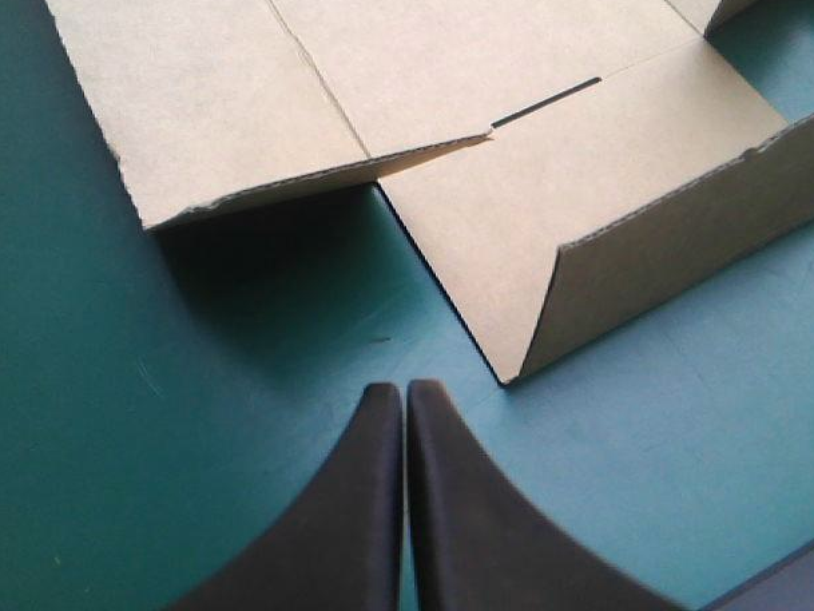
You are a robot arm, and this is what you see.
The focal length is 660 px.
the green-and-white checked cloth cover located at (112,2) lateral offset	no green-and-white checked cloth cover in view
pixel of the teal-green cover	(138,477)
